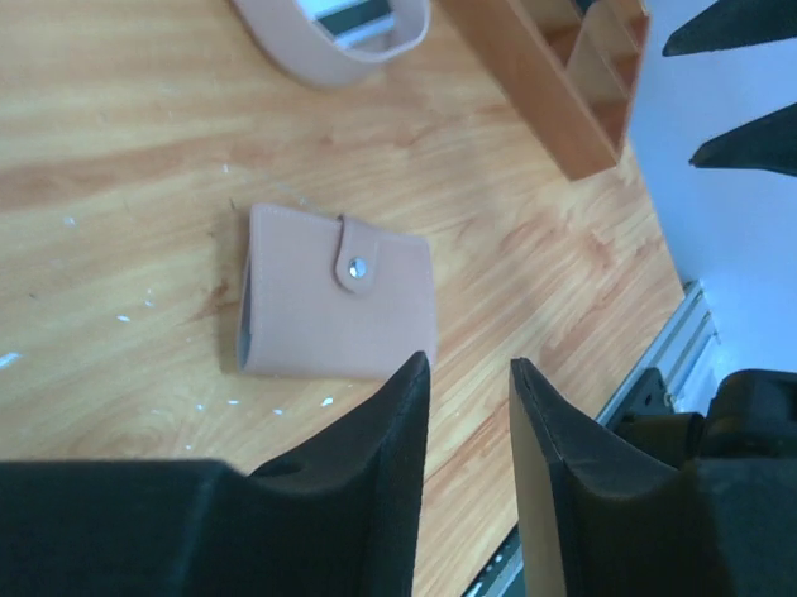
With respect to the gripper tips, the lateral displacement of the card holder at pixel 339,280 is 64 mm left.
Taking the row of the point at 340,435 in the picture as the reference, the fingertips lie above it.
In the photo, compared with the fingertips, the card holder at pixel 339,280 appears higher.
